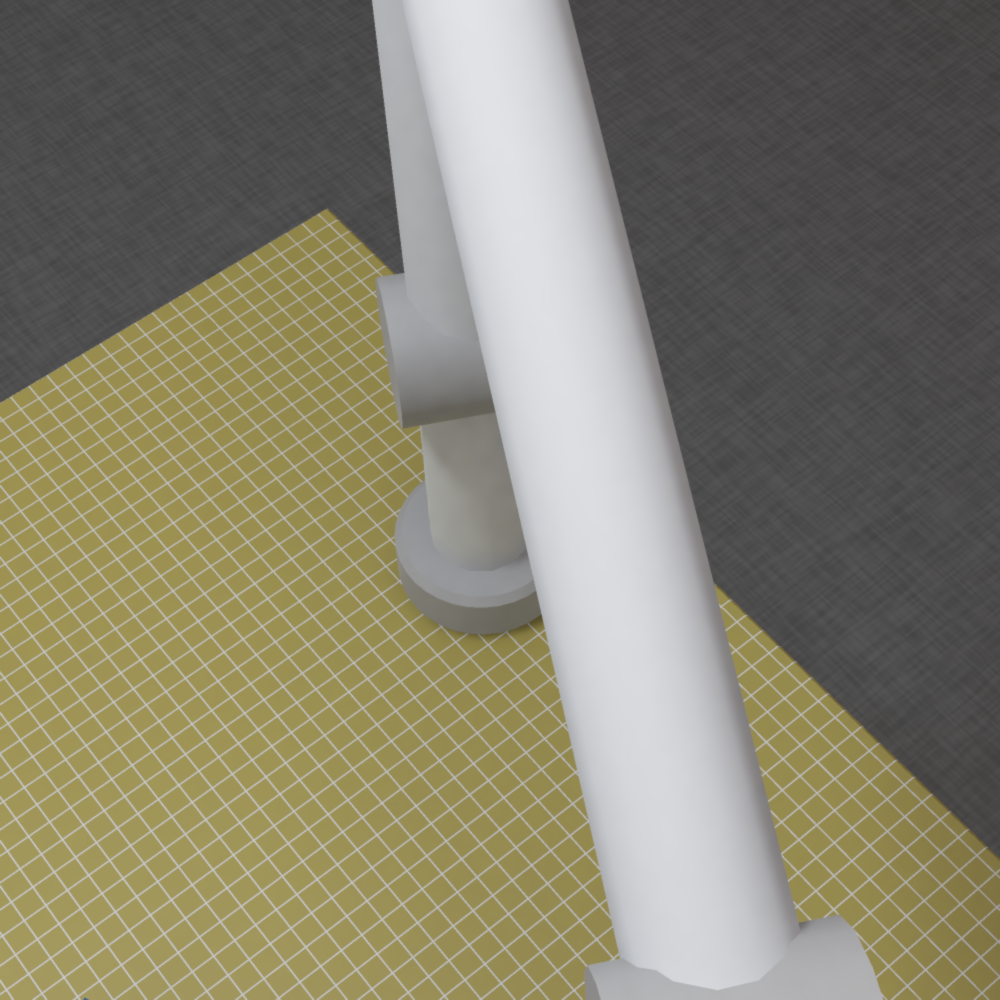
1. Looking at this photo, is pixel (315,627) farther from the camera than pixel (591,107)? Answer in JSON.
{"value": true}
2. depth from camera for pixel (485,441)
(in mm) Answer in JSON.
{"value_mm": 860}
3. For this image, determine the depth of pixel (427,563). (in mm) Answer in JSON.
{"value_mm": 957}
